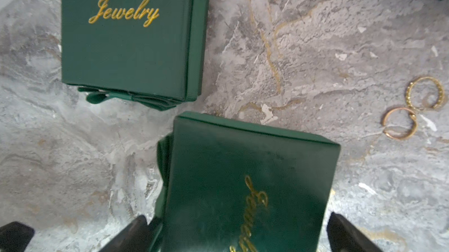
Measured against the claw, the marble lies right.
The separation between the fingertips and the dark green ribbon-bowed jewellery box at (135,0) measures 13 cm.
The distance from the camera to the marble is 13 cm.
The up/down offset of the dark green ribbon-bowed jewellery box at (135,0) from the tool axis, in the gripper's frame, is 10 cm up.
